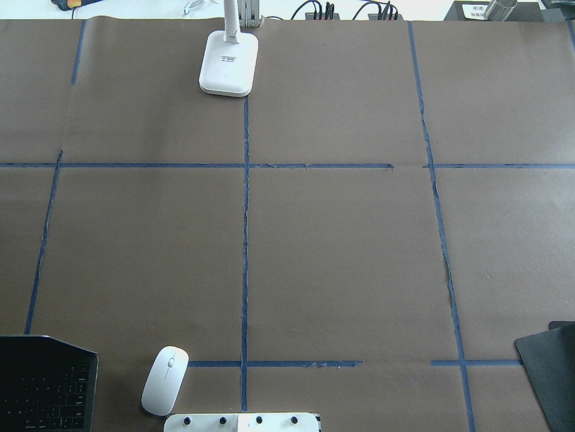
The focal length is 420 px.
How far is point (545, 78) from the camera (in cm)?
98.2
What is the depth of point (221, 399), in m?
0.74
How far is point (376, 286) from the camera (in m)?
0.81
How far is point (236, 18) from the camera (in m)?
0.92
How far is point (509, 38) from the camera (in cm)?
102.5
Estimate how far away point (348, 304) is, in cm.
79.3
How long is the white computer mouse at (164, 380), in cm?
11.6
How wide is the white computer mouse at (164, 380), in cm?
5.8
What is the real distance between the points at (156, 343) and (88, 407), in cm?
14.9
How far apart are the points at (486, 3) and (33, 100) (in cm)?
116.2
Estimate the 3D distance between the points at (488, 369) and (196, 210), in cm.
62.2
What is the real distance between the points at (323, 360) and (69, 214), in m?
0.58
